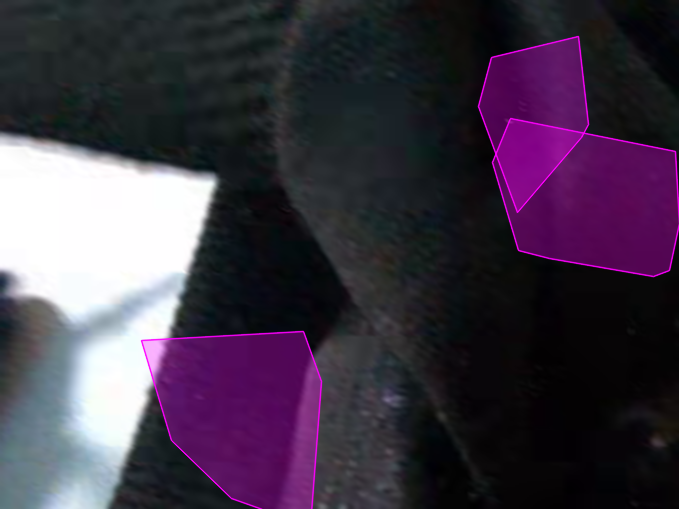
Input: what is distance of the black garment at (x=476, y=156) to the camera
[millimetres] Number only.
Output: 56
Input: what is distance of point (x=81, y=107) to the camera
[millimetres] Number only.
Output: 67
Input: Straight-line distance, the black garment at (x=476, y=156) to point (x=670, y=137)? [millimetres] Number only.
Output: 15
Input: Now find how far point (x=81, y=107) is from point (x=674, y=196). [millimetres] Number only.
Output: 47
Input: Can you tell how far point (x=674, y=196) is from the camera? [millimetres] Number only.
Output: 57
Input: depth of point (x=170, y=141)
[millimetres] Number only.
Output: 65
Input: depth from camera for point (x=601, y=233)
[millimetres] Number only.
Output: 56
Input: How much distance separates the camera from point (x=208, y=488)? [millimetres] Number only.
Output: 80
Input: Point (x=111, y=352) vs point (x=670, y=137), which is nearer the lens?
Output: point (x=670, y=137)
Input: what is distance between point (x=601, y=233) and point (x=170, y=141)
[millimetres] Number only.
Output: 34
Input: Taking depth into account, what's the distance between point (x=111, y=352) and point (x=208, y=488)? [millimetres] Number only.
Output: 158
